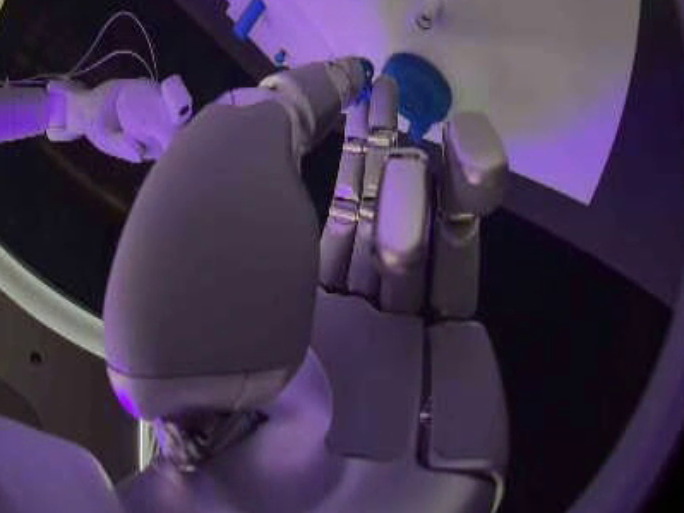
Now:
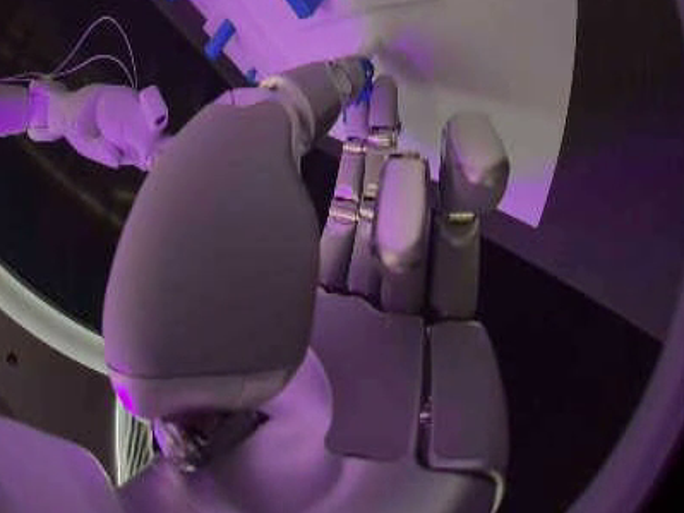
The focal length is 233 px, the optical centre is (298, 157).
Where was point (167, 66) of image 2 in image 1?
[186, 58]
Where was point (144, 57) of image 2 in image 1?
[164, 49]
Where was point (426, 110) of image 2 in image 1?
[484, 78]
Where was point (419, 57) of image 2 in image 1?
[482, 18]
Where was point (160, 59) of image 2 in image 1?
[179, 52]
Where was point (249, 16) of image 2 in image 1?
out of view
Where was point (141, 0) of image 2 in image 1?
out of view
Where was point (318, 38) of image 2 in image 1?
[364, 4]
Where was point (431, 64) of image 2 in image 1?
[495, 25]
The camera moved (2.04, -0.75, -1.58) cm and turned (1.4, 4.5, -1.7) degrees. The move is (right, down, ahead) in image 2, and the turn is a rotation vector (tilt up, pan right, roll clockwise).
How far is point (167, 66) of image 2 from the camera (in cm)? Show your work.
Match in image 1: (186, 58)
Lens distortion: too large to triangulate
Depth by eye ≈ 53.6 cm
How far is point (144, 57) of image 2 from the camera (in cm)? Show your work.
Match in image 1: (164, 49)
Lens distortion: too large to triangulate
Depth by eye ≈ 49.7 cm
